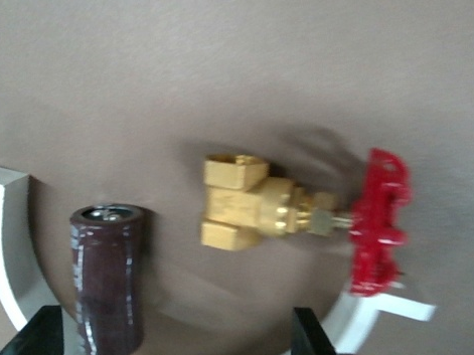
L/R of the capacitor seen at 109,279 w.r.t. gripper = left
